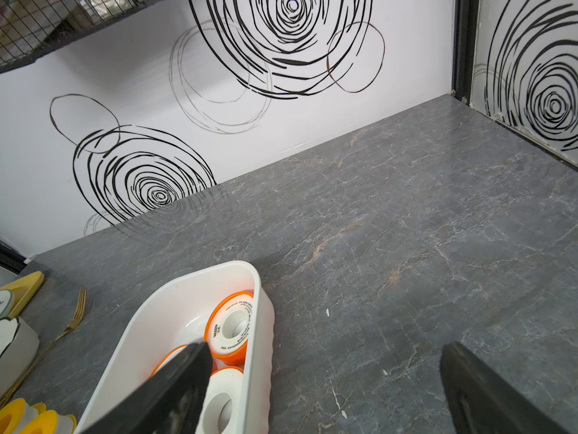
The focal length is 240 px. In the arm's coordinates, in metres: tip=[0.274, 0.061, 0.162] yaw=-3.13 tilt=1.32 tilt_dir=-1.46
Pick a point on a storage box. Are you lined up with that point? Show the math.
Storage box: at (263, 338)
Spot straight below the gripper: (392, 431)
Gap right in the picture ≈ -0.104 m
Gap up in the picture ≈ 0.063 m
Picture right, in the arm's axes = (cos(yaw), sin(yaw)) = (cos(-3.13), sin(-3.13)) = (-1.000, -0.012)
Picture up, in the arm's axes = (-sin(yaw), cos(yaw)) = (0.012, -1.000)
Move = gap right × picture right + gap up × picture up = -0.104 × (-1.000, -0.012) + 0.063 × (0.012, -1.000) = (0.105, -0.062) m
Goal = tip + move = (0.274, 0.061) + (0.105, -0.062) = (0.379, -0.001) m
Length of the move = √(0.105² + (-0.062)²) = 0.122 m
Lined up (within 0.02 m)? 0.122 ≥ 0.02, so no
